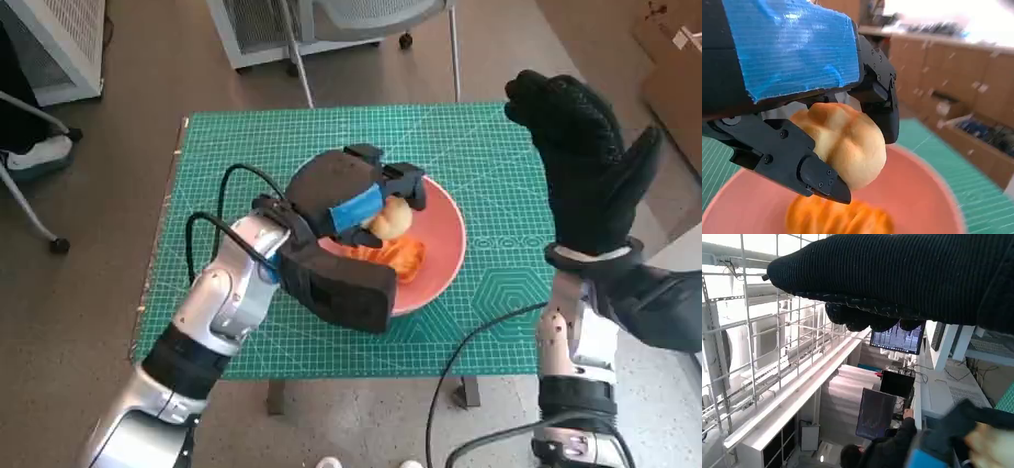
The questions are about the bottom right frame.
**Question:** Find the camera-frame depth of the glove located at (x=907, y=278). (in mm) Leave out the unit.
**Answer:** 72

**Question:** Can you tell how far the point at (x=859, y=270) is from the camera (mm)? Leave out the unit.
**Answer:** 76

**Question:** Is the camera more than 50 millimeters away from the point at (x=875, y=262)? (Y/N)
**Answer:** Y

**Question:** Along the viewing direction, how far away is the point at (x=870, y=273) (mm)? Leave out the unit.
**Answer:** 76

